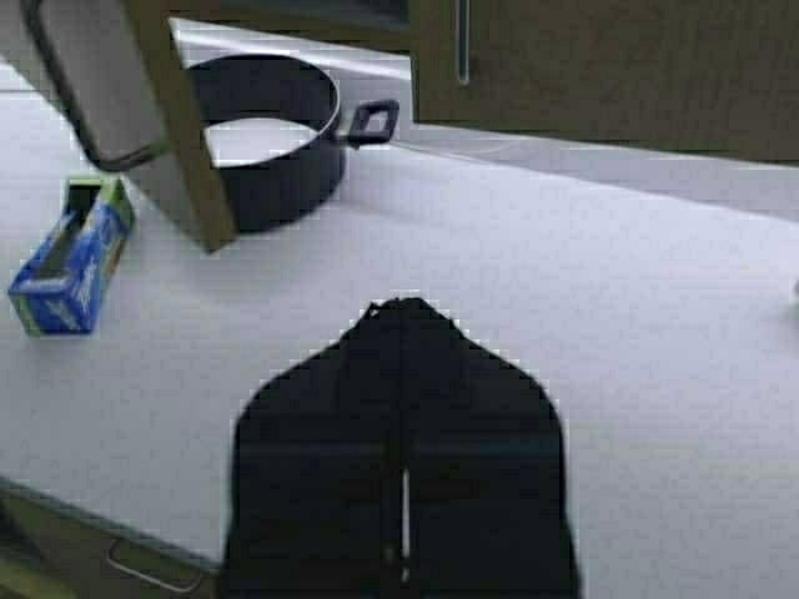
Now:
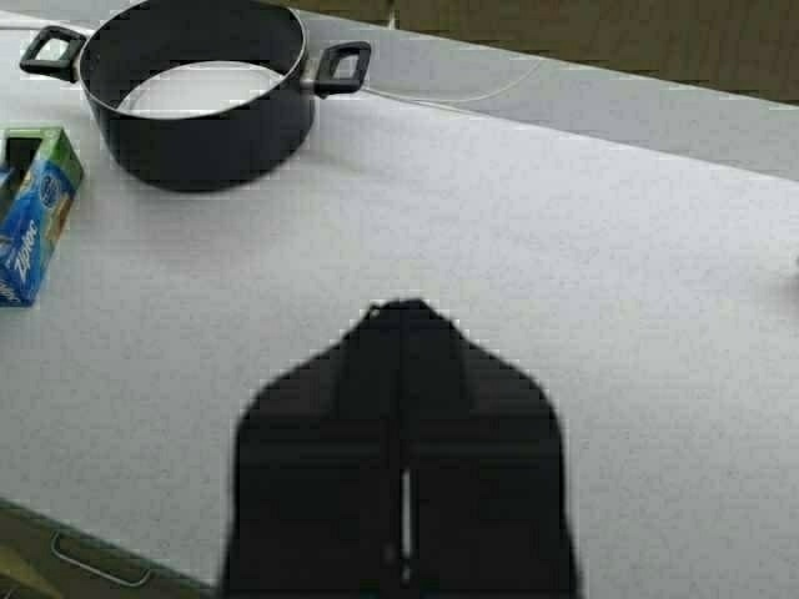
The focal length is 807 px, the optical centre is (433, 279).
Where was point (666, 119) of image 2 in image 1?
[668, 163]
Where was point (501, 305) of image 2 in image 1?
[520, 331]
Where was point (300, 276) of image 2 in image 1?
[335, 307]
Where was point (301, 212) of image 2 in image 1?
[335, 251]
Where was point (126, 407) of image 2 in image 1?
[177, 423]
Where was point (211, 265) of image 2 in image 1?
[253, 297]
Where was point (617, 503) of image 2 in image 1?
[632, 507]
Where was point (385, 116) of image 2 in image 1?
[410, 166]
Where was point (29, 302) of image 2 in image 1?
[88, 330]
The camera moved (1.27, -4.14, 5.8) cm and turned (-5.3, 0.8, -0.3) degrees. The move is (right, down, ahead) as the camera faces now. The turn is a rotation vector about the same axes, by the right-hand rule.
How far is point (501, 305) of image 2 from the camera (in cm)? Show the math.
Same point in image 1: (520, 331)
Lens distortion: small
Corrected for the turn = (520, 331) rotated by (5.3, -0.8, 0.3) degrees = (508, 257)
Shift in y = 257 - 305 = -48 px
Pixels from centre = 257 - 279 = -22 px
Depth = (focal length * move down - pixels from centre * move ahead) / shift = (807 * (-4.14) - (-22) * 5.8) / (-48) = (-3340.98 - (-127.6)) / (-48) = -3213.38 / (-48) = 66.9 cm
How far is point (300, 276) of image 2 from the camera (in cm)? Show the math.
Same point in image 1: (335, 307)
Lens distortion: small
Corrected for the turn = (335, 307) rotated by (5.3, -0.8, 0.3) degrees = (323, 232)
Shift in y = 232 - 276 = -44 px
Pixels from centre = 232 - 279 = -47 px
Depth = (focal length * move down - pixels from centre * move ahead) / shift = (807 * (-4.14) - (-47) * 5.8) / (-44) = (-3340.98 - (-272.6)) / (-44) = -3068.38 / (-44) = 69.7 cm
